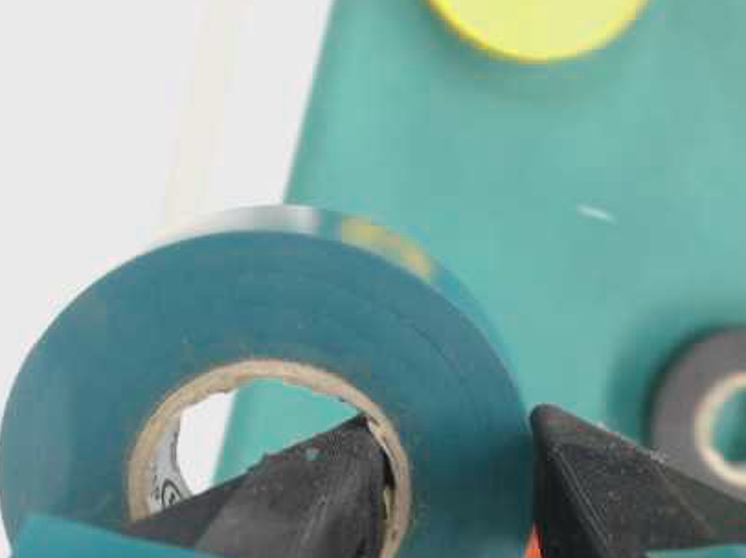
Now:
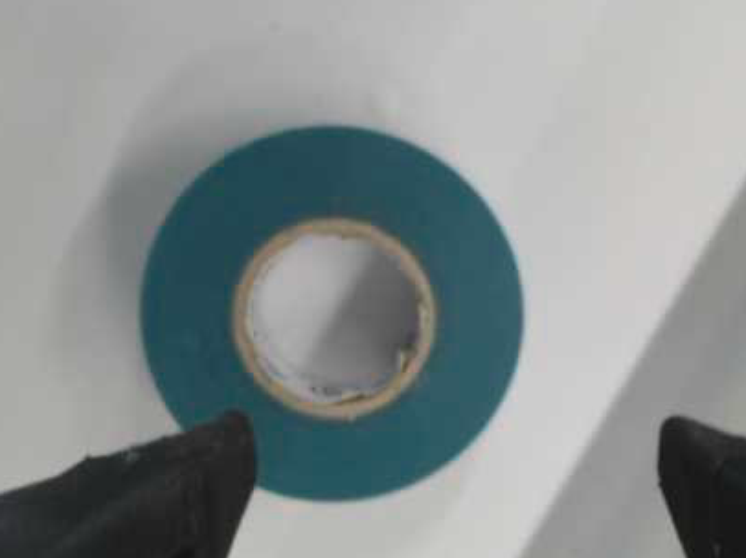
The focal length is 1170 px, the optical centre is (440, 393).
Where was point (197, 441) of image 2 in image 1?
on the gripper
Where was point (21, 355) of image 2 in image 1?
out of view
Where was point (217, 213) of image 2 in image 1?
out of view
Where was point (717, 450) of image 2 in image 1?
on the gripper
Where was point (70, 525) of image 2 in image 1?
on the gripper
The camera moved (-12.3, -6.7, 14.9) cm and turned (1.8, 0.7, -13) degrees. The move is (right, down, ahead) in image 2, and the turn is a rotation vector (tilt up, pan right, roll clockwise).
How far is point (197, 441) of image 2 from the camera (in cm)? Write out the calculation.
Same point in image 1: it moves with the camera, so can't triangulate
Estimated depth: about 14.5 cm
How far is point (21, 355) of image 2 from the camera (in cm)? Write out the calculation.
Same point in image 1: out of view, so can't triangulate
Estimated depth: about 23.0 cm
